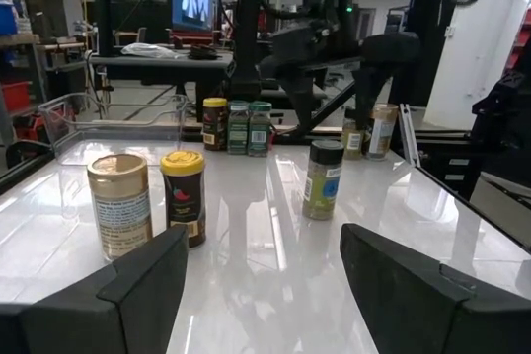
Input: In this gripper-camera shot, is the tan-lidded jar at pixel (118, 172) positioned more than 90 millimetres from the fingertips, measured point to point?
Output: Yep.
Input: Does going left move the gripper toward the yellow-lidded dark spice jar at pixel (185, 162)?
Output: Yep.
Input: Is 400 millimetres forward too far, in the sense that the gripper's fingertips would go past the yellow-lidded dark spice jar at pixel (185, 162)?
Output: Yep.
